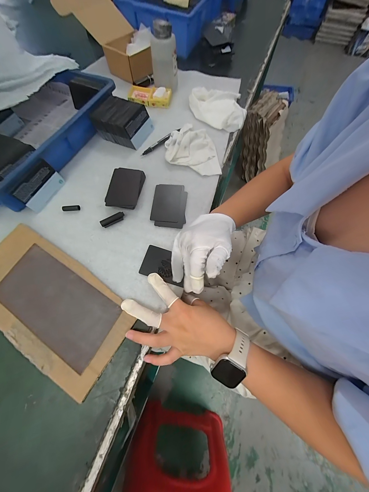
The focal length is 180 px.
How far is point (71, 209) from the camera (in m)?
0.350
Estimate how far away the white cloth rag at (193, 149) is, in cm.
40.7
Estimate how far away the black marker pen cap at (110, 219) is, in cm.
34.2
